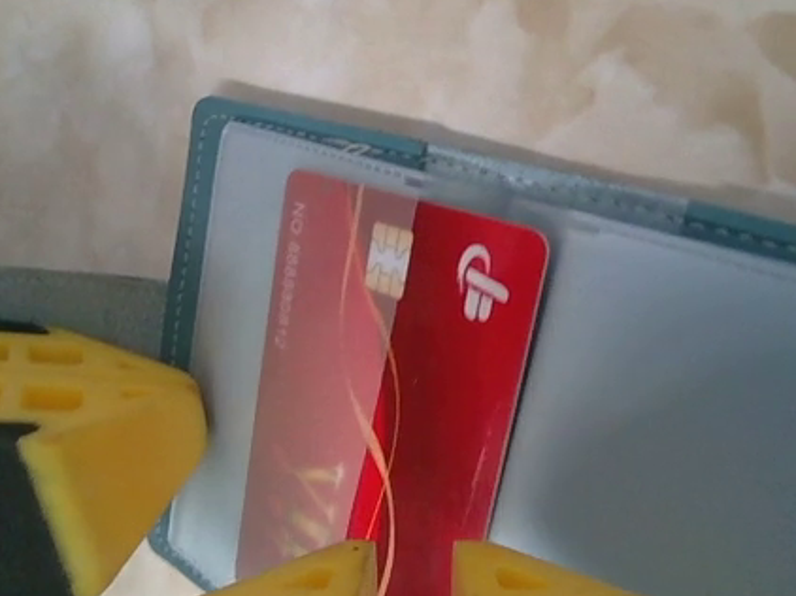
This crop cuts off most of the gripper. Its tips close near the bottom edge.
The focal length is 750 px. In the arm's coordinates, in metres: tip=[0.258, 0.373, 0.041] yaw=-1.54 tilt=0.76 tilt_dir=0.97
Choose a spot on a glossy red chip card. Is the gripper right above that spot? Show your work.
Glossy red chip card: at (412, 383)
Where the gripper would land: (501, 530)
Gap right in the picture ~ -0.016 m
Gap up in the picture ~ 0.021 m
Picture right, in the arm's axes = (cos(yaw), sin(yaw)) = (cos(-1.54), sin(-1.54)) = (0.031, -1.000)
Picture up, in the arm's axes = (-sin(yaw), cos(yaw)) = (1.000, 0.031)
Move = gap right * picture right + gap up * picture up = -0.016 * (0.031, -1.000) + 0.021 * (1.000, 0.031) = (0.021, 0.017) m
New position = tip + move = (0.258, 0.373) + (0.021, 0.017) = (0.279, 0.390) m
Length of the move = sqrt(0.021**2 + 0.017**2) = 0.027 m
Lined up (within 0.02 m)? 0.027 >= 0.02, so no
